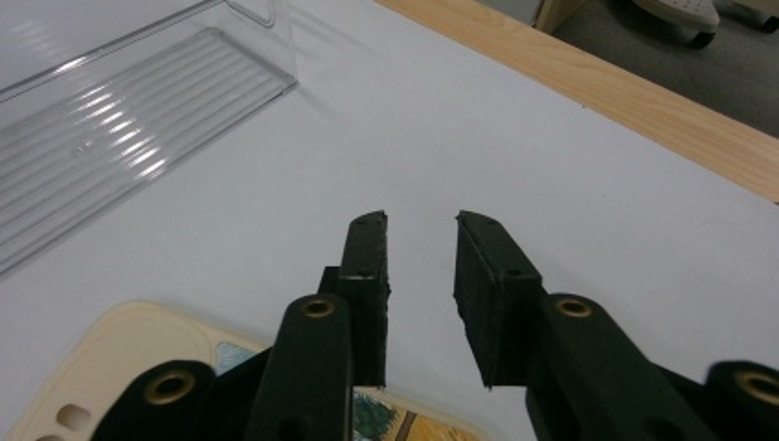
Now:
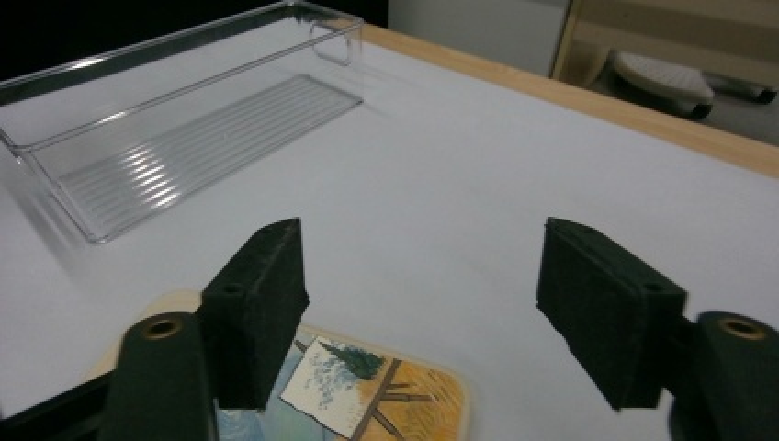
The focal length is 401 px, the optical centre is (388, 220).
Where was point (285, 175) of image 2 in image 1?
[170, 227]
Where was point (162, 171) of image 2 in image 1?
out of view
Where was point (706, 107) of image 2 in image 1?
[708, 35]
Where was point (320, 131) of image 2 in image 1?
[231, 137]
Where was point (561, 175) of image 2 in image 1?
[574, 233]
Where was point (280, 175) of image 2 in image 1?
[161, 227]
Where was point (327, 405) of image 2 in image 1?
out of view
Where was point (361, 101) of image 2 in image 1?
[294, 84]
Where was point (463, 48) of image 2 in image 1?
out of view
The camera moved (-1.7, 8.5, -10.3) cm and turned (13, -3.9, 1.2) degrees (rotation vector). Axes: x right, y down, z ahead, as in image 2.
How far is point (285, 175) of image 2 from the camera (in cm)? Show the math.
Match in image 1: (170, 227)
Lens distortion: small
Without the rotation = (170, 227) rotated by (-13, 3.9, -1.2) degrees = (199, 323)
Disparity in y = 323 − 175 = 148 px
Pixels from centre = 323 − 220 = 103 px
Depth = (focal length × move down − pixels from centre × move ahead) / disparity = (401 × 8.5 − 103 × (-10.3)) / 148 = (3408.5 − (-1060.9)) / 148 = 4469.4 / 148 = 30.2 cm
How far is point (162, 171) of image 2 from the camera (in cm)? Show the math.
Match in image 1: out of view, so can't triangulate
Estimated depth ≈ 29.8 cm
